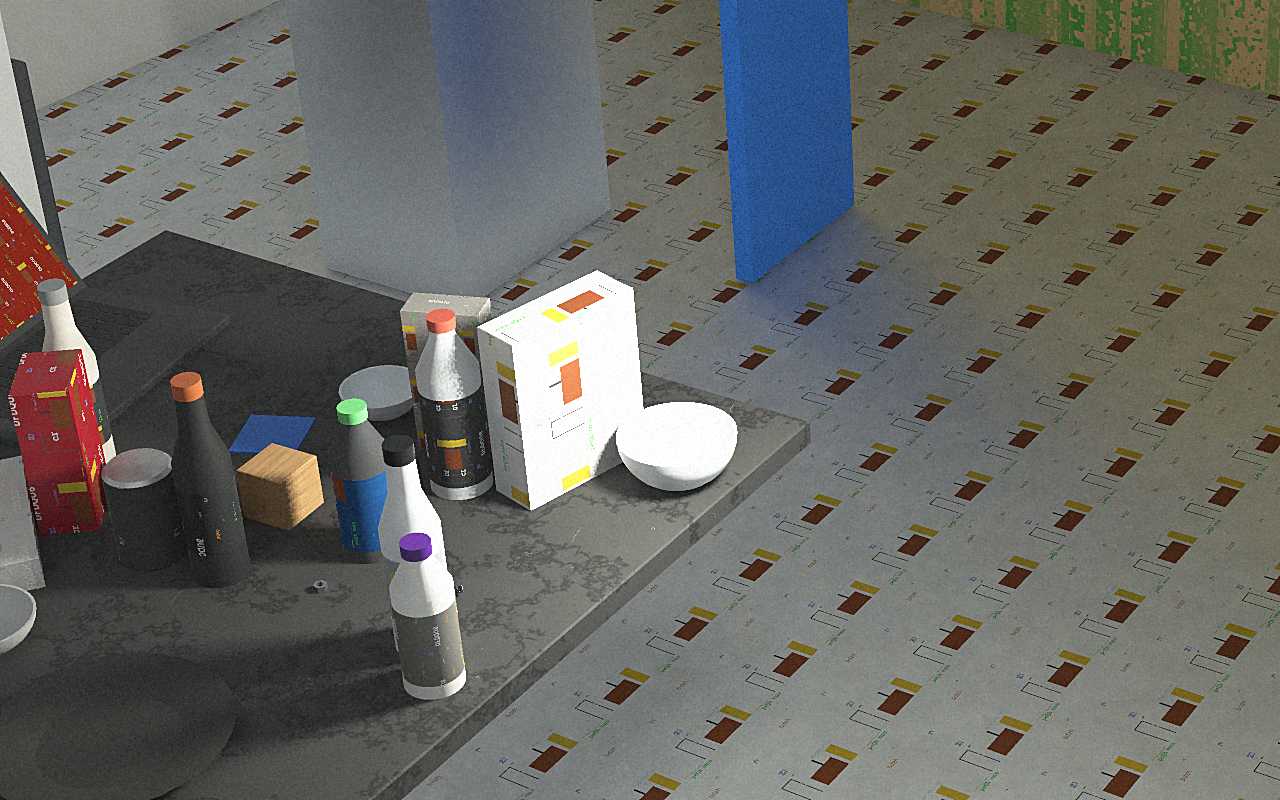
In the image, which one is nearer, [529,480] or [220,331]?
[529,480]

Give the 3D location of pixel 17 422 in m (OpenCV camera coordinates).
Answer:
(-0.646, 0.023, 2.697)

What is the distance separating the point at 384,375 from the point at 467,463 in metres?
0.261

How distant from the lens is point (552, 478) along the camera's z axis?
274.5cm

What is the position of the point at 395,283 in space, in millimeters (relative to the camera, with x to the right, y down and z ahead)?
(-437, -208, 4640)

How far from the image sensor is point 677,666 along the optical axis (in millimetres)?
3632

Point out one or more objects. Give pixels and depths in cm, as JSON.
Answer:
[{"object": "bowl", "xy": [380, 391], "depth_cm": 296.3}, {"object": "box", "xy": [59, 441], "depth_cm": 271.0}]

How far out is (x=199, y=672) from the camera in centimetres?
251.0

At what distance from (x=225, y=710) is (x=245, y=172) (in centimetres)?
279.0

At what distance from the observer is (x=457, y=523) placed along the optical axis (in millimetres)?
2731

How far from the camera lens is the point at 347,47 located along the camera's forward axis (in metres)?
4.428

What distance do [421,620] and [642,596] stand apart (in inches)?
54.16

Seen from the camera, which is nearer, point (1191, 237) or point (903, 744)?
point (903, 744)

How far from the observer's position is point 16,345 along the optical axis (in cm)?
311.2

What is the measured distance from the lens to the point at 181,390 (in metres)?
2.557

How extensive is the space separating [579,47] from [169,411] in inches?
72.42

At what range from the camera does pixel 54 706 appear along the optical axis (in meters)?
2.494

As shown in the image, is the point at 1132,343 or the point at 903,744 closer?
the point at 903,744
